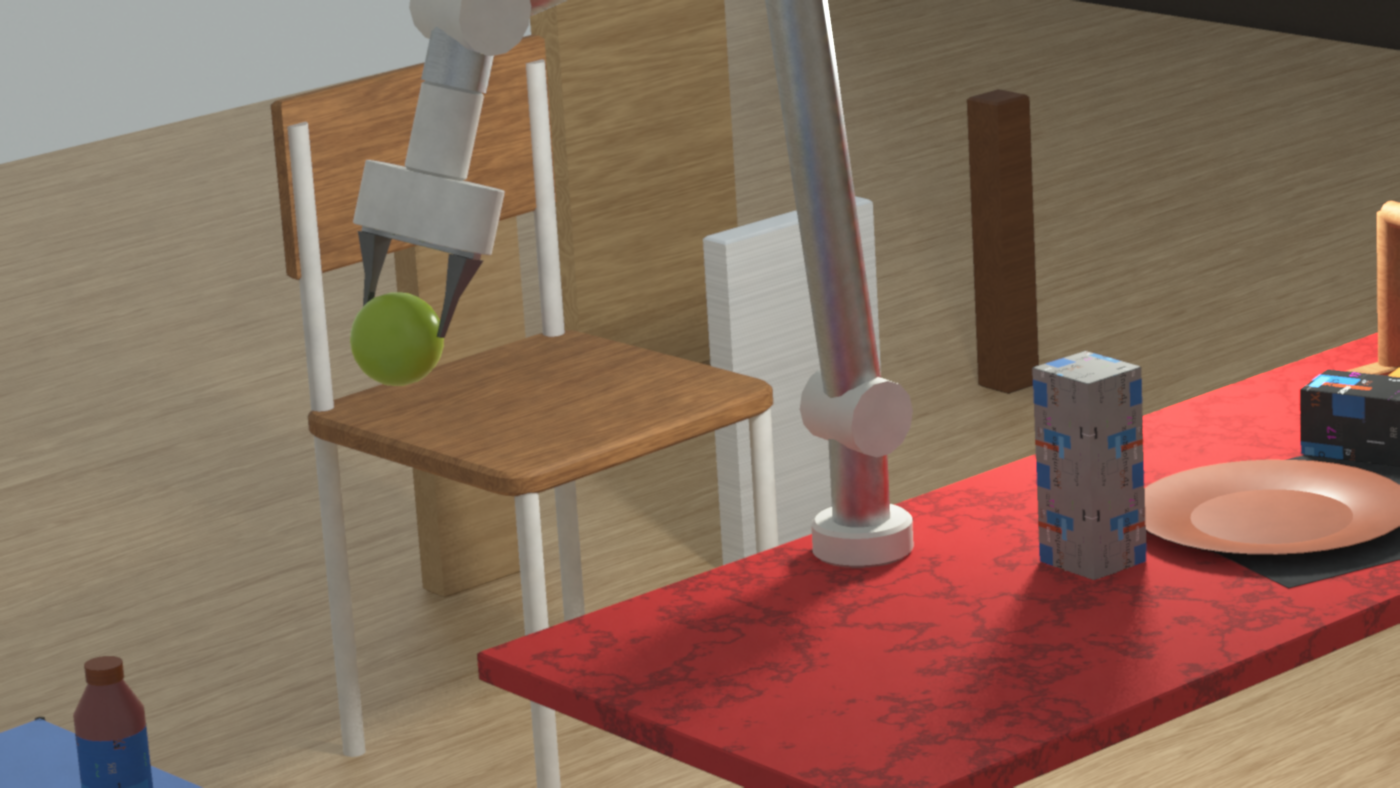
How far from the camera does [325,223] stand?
192.82 inches

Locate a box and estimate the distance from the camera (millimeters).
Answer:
[1090,464], 3724 millimeters

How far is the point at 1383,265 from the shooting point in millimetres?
4245

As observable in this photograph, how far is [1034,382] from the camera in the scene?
3.759 metres

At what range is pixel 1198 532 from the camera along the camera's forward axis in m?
3.845

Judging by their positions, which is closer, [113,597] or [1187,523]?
[1187,523]

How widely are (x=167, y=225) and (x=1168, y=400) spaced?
223.1 cm

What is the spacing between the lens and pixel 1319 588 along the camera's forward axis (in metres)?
3.705

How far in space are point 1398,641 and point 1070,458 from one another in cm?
161.7

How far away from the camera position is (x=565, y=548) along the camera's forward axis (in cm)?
526.9

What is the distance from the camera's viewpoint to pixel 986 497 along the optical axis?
3998 millimetres

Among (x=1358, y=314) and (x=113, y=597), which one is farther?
(x=1358, y=314)

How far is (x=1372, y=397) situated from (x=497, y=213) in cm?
101.5

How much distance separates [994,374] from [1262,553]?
101.66 inches

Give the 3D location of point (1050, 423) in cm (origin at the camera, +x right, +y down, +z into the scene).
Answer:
(32.8, 2.8, 375.5)

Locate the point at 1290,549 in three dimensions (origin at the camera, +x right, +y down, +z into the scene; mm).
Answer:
(553, 146, 3765)

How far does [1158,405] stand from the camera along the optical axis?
622.3 centimetres
